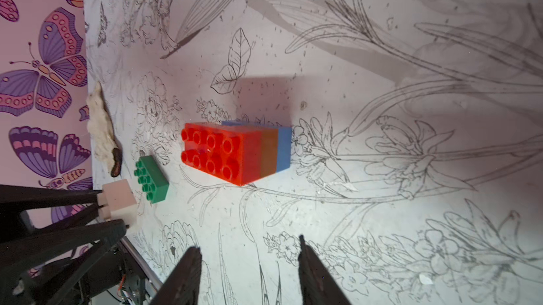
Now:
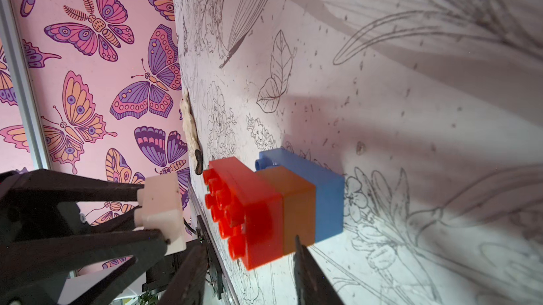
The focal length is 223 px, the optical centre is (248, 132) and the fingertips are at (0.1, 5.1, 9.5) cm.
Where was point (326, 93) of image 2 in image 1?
[279, 72]
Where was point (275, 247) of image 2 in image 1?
[256, 170]
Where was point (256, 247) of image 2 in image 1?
[245, 167]
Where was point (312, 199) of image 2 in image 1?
[275, 139]
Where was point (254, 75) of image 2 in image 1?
[208, 63]
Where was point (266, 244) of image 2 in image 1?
[251, 166]
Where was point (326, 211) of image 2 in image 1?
[282, 149]
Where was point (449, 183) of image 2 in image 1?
[351, 113]
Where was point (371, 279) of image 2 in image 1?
[309, 190]
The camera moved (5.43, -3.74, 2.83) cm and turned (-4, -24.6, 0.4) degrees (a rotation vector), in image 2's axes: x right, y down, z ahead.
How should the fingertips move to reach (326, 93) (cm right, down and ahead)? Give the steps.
In image 1: (279, 72)
Lens distortion: small
With the camera's turn undone = (279, 72) rotated by (4, 24.6, -0.4) degrees = (392, 42)
Parallax in x = 392 − 326 = 66 px
Pixels from centre = 392 − 248 = 144 px
Depth = (focal length × move right − pixels from centre × move ahead) / parallax = (223 × 5.43 − 144 × 2.83) / 66 = (1210.89 − 407.52) / 66 = 803.37 / 66 = 12.2 cm
Right of the camera = (x − centre x) × depth / focal length = (326 − 248) × 12.2 / 223 = 4.3 cm
Down from the camera = (y − centre y) × depth / focal length = (93 − 132) × 12.2 / 223 = -2.1 cm
Offset = (right, down, depth) − fingertips = (4.3, -2.1, 12.2) − (0.1, 5.1, 9.5) = (4.2, -7.2, 2.7) cm
Between the fingers? no
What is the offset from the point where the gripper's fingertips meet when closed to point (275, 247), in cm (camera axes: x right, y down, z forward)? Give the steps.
In image 1: (256, 170)
Lens distortion: small
With the camera's turn undone = (256, 170) rotated by (4, 24.6, -0.4) degrees = (360, 157)
Parallax in y = 157 − 247 = -90 px
Pixels from centre = 157 − 132 = 25 px
Depth = (focal length × move down − pixels from centre × move ahead) / parallax = (223 × (-3.74) − 25 × 2.83) / (-90) = (-834.02 − 70.75) / (-90) = -904.77 / (-90) = 10.1 cm
Right of the camera ≈ 1.3 cm
Down from the camera ≈ 4.9 cm
Offset = (right, down, depth) − fingertips = (1.3, 4.9, 10.1) − (0.1, 5.1, 9.5) = (1.2, -0.2, 0.6) cm
Between the fingers? maybe
